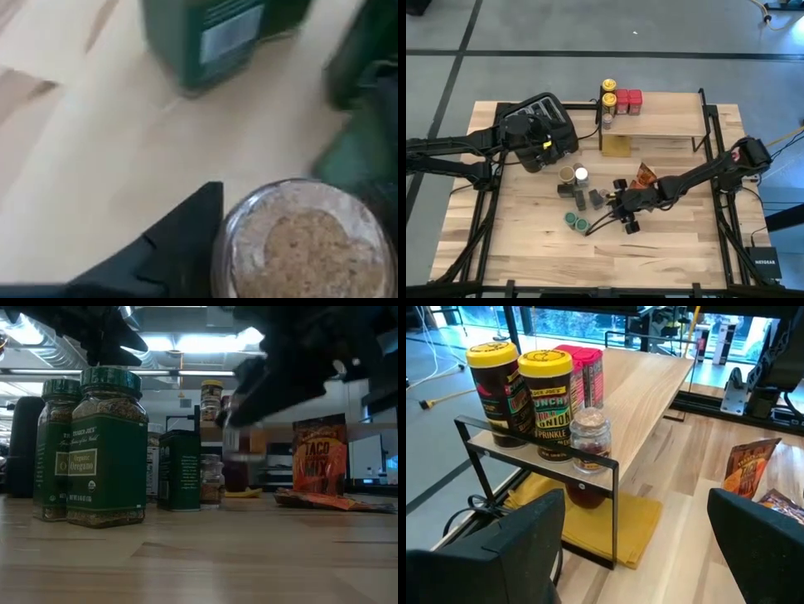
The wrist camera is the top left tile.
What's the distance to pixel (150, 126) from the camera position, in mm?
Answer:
In camera coordinates, pixel (150, 126) has a depth of 207 mm.
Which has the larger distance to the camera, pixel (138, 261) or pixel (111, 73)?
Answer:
Of pixel (138, 261) and pixel (111, 73), the camera is farther from pixel (111, 73).
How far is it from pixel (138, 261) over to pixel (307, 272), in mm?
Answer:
From pixel (138, 261) to pixel (307, 272) it is 30 mm.
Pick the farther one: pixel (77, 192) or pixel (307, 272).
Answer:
Between pixel (77, 192) and pixel (307, 272), the one lying at greater depth is pixel (77, 192).
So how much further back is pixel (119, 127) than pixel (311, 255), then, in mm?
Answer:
Seen from the camera, pixel (119, 127) lies further off than pixel (311, 255) by about 130 mm.
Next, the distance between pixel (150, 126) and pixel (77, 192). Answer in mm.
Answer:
Between pixel (150, 126) and pixel (77, 192), the distance is 45 mm.
